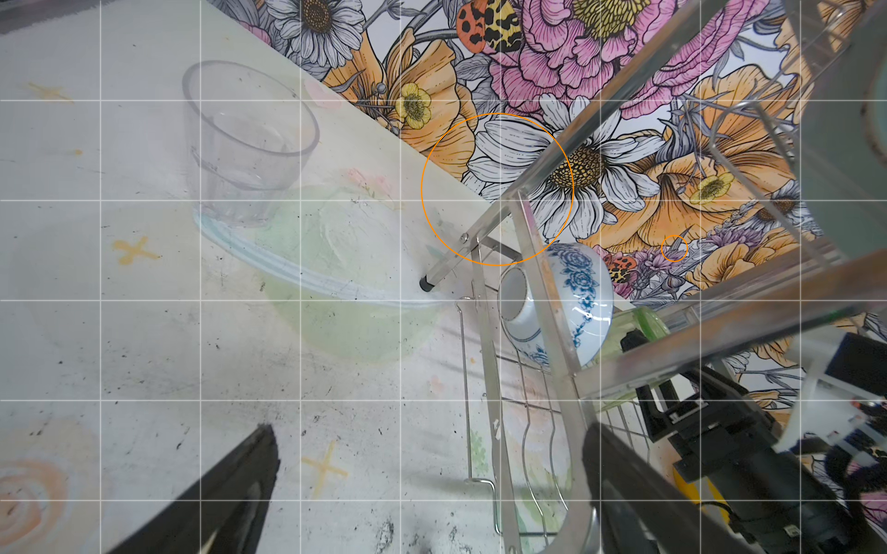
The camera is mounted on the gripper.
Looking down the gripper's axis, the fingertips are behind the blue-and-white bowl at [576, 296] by 15.0 cm.
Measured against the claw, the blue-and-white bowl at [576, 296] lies right.
